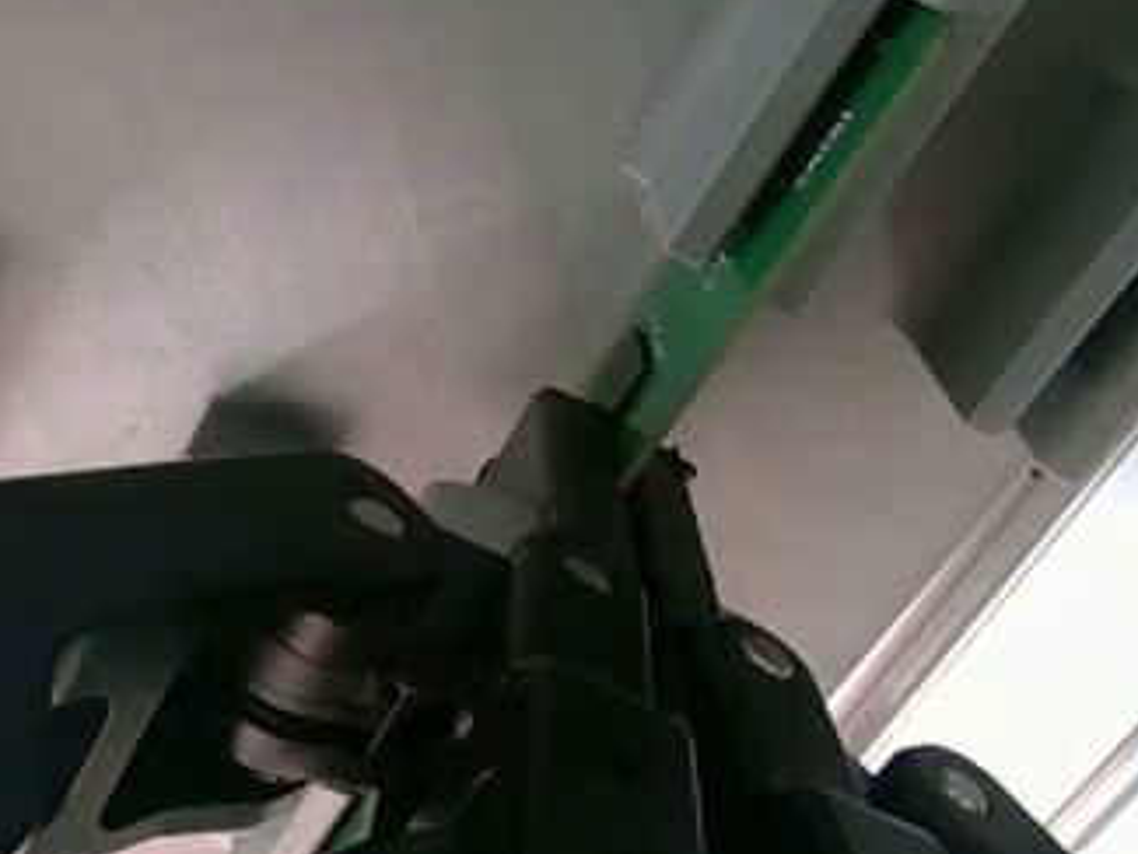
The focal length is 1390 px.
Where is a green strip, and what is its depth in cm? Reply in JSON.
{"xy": [698, 309], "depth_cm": 14.4}
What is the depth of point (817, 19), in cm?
12.2
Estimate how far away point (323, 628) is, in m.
0.111
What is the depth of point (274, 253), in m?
0.156
